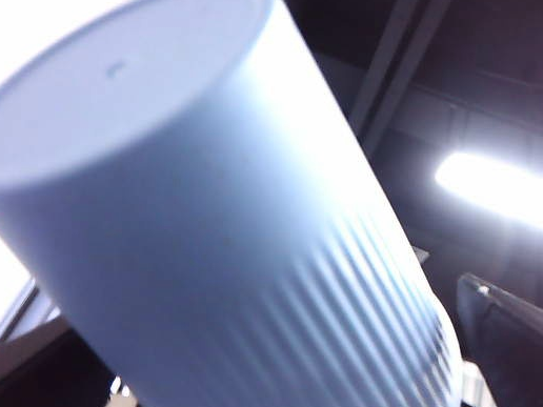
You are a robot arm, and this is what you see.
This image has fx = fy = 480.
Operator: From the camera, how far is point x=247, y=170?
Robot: 7.1 cm
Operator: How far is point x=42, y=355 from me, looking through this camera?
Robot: 9.1 cm
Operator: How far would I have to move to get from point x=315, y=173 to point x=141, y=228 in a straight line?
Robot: 2.8 cm
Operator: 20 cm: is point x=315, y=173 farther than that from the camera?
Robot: No
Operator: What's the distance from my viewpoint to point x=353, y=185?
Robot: 8.5 cm
